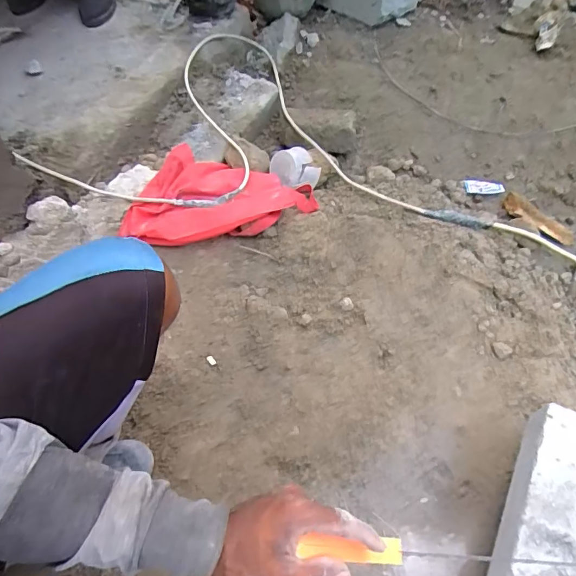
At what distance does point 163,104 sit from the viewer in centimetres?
111.2

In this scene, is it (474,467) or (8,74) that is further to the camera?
(8,74)

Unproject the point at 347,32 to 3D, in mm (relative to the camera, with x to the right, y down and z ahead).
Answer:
(178, -765, 1270)

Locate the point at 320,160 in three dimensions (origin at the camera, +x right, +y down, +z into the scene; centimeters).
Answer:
(7.9, -31.1, 103.9)

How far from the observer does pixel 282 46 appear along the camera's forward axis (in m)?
1.259

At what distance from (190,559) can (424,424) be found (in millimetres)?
481

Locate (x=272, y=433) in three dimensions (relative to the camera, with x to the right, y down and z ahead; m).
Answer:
(-0.026, 0.244, 0.713)

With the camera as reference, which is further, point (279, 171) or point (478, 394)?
point (279, 171)

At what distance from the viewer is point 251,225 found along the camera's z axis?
2.894ft

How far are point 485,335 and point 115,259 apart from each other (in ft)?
2.233

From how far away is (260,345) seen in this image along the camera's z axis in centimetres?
80.0

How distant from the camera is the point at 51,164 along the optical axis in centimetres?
96.9

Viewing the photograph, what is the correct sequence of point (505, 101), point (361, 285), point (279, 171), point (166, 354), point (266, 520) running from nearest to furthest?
point (266, 520), point (166, 354), point (361, 285), point (279, 171), point (505, 101)

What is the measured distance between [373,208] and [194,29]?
75.5 cm

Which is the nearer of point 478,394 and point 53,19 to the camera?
point 478,394

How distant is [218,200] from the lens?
3.170 feet

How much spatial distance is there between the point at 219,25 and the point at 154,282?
1079 millimetres

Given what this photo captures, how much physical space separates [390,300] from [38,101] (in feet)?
3.421

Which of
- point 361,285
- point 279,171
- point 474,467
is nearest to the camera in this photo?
point 474,467

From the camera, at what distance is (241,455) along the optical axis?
697 millimetres

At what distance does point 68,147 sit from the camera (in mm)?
979

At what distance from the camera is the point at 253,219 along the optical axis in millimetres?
878

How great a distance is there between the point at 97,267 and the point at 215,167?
0.707 meters
